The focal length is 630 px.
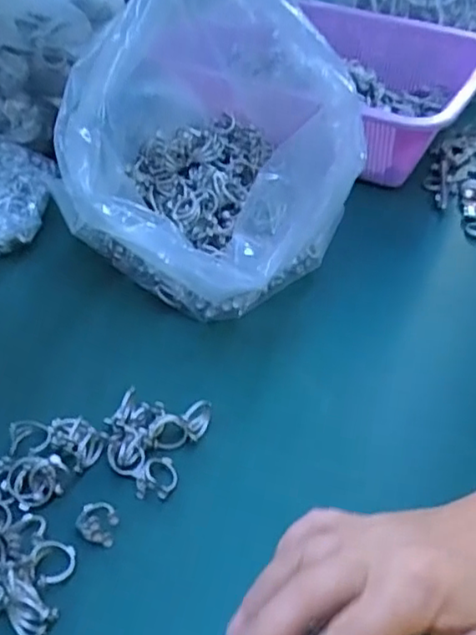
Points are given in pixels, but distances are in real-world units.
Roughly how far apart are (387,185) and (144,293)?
251 mm

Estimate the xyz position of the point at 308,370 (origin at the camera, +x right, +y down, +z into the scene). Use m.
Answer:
(0.054, 0.041, 0.483)

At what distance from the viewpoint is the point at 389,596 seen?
0.817 ft

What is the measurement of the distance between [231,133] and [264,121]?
0.029 meters

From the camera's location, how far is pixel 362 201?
57.4cm

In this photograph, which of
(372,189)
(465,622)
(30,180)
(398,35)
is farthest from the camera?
(398,35)

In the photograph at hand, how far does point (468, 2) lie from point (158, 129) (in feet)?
1.222

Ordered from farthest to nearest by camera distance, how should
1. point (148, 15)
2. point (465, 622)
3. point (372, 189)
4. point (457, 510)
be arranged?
point (372, 189)
point (148, 15)
point (457, 510)
point (465, 622)

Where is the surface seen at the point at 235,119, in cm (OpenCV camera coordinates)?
(-0.2, -16.3, 53.1)

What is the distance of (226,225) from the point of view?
0.469m

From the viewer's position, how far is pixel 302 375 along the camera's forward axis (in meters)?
0.480

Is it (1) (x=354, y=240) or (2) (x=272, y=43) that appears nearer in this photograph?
(2) (x=272, y=43)

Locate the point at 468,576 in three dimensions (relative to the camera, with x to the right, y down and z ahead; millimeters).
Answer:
(95, 106, 255)

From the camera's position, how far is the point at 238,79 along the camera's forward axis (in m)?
0.503

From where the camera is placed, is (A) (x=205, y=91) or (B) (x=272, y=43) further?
(A) (x=205, y=91)

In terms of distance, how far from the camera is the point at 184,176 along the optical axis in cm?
50.6

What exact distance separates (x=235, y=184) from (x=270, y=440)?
196 mm

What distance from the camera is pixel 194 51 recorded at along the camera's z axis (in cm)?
49.2

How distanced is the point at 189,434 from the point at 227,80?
292mm

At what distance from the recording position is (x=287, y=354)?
1.577ft

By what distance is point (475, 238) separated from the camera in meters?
0.525

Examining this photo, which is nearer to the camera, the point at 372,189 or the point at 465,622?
the point at 465,622

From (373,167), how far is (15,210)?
0.301m
